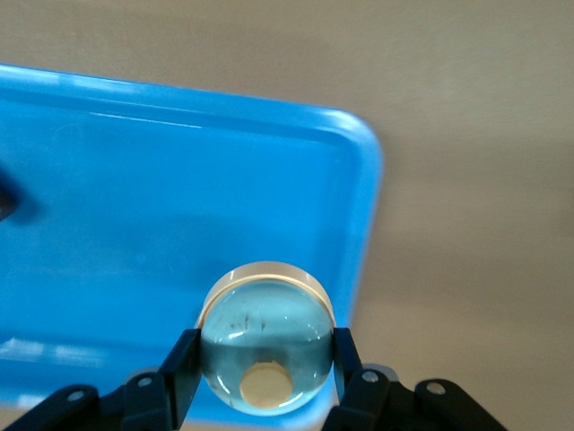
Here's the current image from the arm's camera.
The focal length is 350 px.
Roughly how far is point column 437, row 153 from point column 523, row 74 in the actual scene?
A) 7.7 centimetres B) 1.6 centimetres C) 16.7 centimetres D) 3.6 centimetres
A
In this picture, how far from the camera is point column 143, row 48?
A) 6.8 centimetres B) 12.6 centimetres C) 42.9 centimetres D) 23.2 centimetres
D
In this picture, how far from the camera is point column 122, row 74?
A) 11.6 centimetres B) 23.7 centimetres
B
